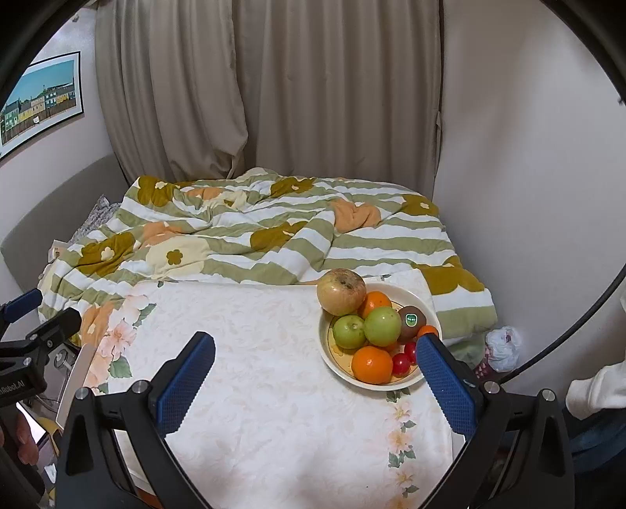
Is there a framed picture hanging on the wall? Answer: Yes, a framed picture hangs on the wall at the left.
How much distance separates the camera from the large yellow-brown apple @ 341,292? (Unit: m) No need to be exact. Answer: approximately 0.33 m
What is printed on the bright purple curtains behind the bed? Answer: The curtains are plain grey-beige, not purple.
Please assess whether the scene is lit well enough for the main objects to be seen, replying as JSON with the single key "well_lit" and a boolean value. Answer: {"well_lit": true}
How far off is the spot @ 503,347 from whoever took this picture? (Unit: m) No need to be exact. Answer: approximately 0.58 m
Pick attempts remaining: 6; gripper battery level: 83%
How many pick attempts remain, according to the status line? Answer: 6 pick attempts
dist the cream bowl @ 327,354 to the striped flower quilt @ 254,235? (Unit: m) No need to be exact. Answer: approximately 0.62 m
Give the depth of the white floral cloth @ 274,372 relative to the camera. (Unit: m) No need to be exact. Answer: approximately 0.33 m
